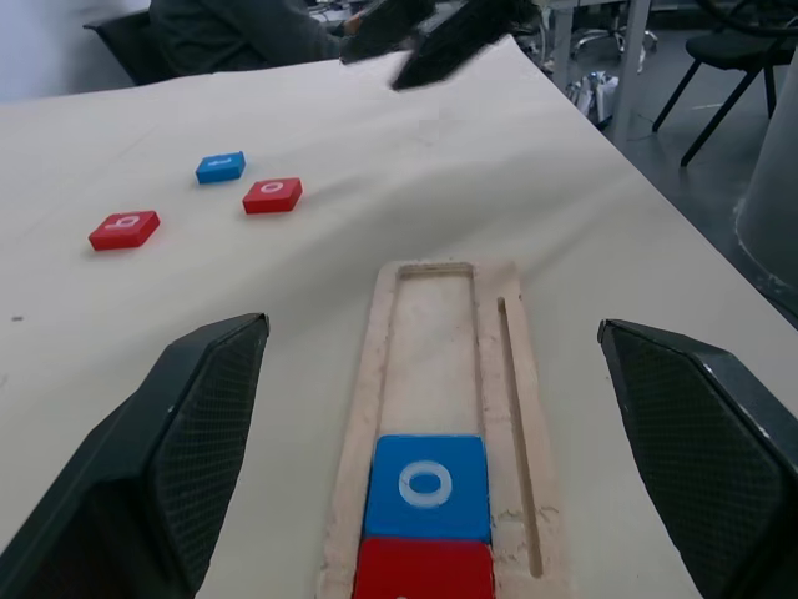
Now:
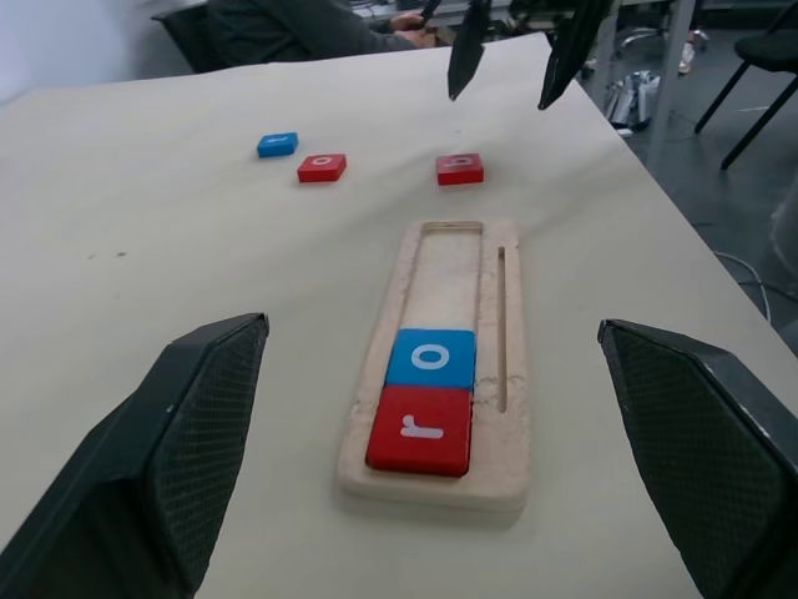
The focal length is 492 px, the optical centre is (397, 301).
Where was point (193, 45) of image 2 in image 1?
[134, 55]
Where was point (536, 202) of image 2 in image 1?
[531, 232]
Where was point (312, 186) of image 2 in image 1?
[261, 218]
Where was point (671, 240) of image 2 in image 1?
[701, 277]
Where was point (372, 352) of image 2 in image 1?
[342, 470]
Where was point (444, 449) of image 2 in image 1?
out of view
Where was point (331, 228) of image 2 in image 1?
[284, 275]
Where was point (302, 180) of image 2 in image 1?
[249, 211]
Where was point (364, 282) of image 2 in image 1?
[328, 352]
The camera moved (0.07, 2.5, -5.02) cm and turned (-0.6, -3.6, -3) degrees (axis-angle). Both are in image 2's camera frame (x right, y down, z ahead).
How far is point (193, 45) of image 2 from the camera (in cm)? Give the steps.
In image 1: (134, 55)
Lens distortion: small
Without the rotation = (134, 55) rotated by (0.6, 3.6, 3) degrees = (184, 44)
Parallax in x = 184 - 193 = -9 px, too small to triangulate
Depth by eye ≈ 95.7 cm
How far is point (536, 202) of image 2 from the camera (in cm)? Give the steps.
In image 1: (531, 232)
Lens distortion: small
Without the rotation = (531, 232) rotated by (0.6, 3.6, 3) degrees = (569, 233)
Parallax in x = 569 - 536 = 33 px
Pixels from centre = 569 - 397 = 172 px
Depth = (focal length × move right - pixels from centre × move ahead) / parallax = (492 × 0.07 - 172 × (-5.02)) / 33 = (34.44 - (-863.44)) / 33 = 897.88 / 33 = 27.2 cm
